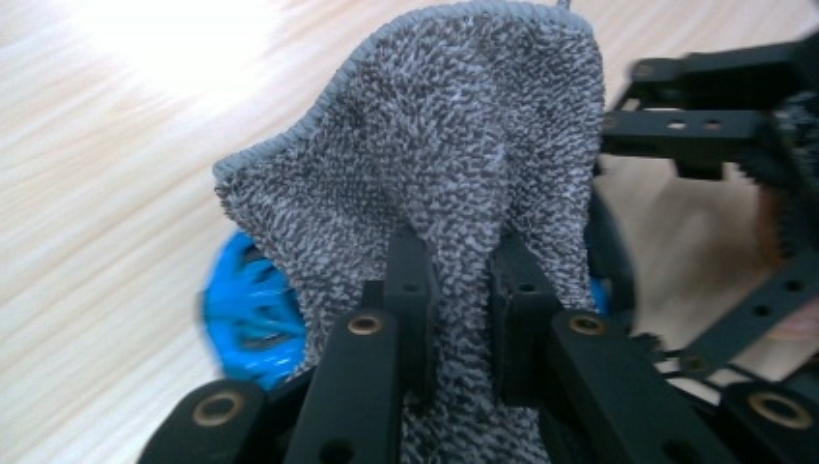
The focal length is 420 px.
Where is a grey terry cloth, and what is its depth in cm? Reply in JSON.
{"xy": [441, 144], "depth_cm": 8.8}
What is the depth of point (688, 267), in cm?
18.9
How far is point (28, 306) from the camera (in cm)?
15.3
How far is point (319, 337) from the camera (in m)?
0.10
